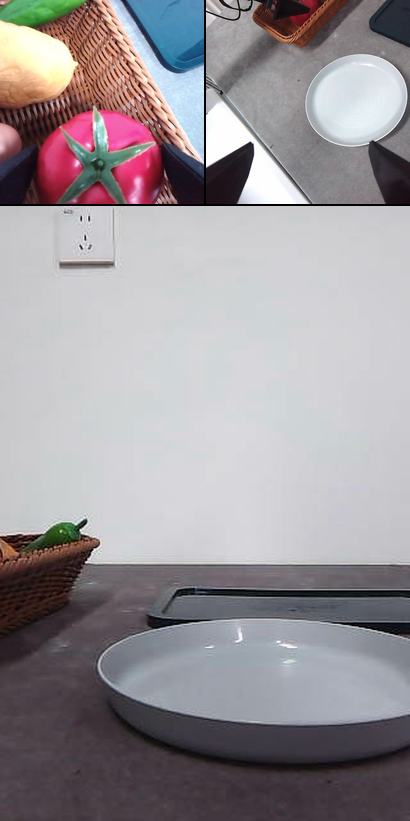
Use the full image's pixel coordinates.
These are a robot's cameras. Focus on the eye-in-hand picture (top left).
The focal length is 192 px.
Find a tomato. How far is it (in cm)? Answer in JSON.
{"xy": [101, 161], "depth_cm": 10.4}
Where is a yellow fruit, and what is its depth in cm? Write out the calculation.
Location: (12, 63)
Endpoints: (19, 26), (19, 108)
Span in pixels = 108 - 26 = 82 px
Real span ≈ 6.1 cm
Depth = focal length · real span / span in pixels = 192 · 6.1 / 82 = 14.3 cm
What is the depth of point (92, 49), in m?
0.188
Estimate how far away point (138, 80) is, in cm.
15.2
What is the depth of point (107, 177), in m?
0.102
